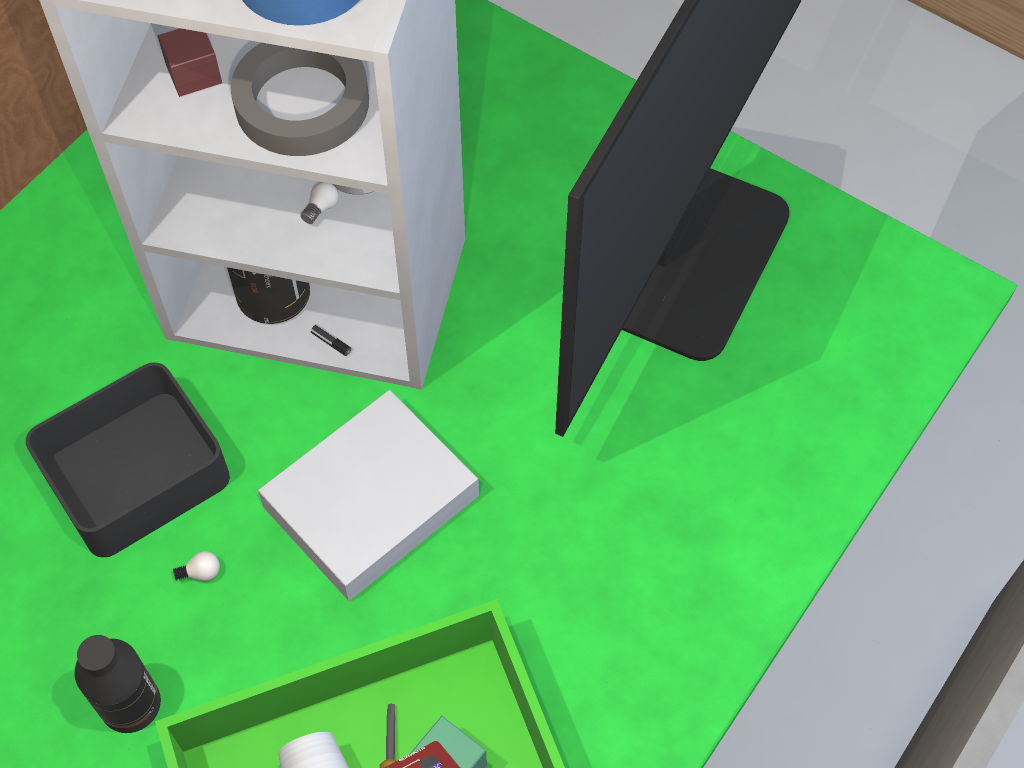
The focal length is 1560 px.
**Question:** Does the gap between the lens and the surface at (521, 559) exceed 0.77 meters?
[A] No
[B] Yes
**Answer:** B

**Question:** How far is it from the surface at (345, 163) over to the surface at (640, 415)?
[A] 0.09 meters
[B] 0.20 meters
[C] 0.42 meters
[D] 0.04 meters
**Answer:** C

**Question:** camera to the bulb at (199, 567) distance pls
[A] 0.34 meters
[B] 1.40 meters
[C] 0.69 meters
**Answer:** B

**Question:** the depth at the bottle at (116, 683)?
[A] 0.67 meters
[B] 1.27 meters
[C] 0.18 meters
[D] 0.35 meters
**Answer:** B

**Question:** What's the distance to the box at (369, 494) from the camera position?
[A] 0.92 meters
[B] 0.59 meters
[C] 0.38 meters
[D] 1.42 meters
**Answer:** D

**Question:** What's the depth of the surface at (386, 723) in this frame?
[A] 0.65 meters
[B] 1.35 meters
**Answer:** B

